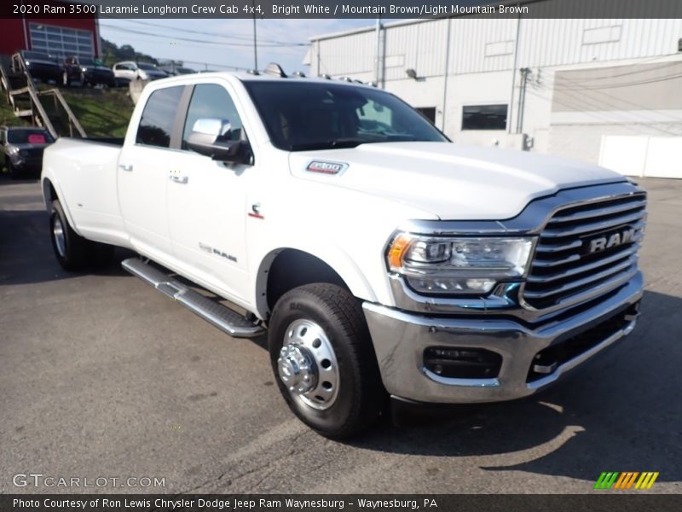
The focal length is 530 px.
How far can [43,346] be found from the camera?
13.4ft

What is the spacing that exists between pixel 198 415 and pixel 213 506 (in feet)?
2.65

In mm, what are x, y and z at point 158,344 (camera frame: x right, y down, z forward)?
(-1430, 690, 4133)

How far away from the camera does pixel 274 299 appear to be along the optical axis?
135 inches

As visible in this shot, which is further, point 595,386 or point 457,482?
point 595,386

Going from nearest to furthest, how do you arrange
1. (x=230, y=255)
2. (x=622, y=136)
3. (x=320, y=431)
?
(x=320, y=431)
(x=230, y=255)
(x=622, y=136)

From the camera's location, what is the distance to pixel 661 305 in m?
5.04

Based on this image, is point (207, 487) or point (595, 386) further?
point (595, 386)

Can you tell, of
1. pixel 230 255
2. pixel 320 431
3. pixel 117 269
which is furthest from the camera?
pixel 117 269

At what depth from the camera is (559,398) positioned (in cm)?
333

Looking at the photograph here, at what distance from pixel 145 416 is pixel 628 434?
2757 millimetres

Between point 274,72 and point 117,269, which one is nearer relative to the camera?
point 274,72

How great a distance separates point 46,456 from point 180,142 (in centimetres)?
233

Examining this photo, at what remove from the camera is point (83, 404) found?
3.22 m

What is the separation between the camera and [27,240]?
797cm

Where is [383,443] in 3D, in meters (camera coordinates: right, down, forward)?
(0.23, 1.01, 2.86)

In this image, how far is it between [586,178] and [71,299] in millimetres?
4710

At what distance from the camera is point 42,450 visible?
2760 mm

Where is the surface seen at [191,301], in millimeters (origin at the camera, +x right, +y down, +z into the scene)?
(-1081, 330, 3818)

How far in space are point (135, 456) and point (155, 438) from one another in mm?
172

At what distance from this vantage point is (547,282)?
2389 millimetres

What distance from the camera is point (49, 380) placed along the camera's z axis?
3535 mm

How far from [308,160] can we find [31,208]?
9944 millimetres
